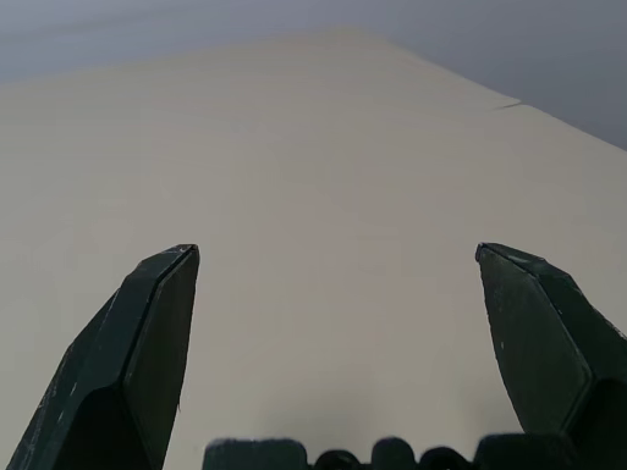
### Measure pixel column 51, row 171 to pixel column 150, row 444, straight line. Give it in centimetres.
The distance is about 42.9 cm.

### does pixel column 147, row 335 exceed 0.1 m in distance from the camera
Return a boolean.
False

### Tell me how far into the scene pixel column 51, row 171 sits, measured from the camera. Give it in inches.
17.4 in or so.

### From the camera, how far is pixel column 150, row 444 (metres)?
Looks like 0.083 m.

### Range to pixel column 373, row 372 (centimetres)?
19.4 cm from the camera.

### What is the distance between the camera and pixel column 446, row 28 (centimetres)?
That's 86.7 cm.

